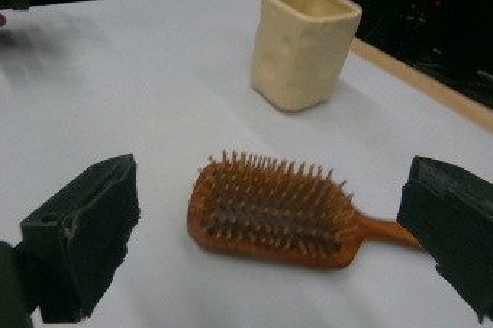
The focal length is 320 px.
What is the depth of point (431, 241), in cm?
8.1
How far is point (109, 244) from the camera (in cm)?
7.5
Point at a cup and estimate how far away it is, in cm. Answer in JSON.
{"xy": [309, 21], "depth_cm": 28.3}
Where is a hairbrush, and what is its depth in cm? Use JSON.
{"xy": [273, 212], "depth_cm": 22.4}
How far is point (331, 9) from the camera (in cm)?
34.3
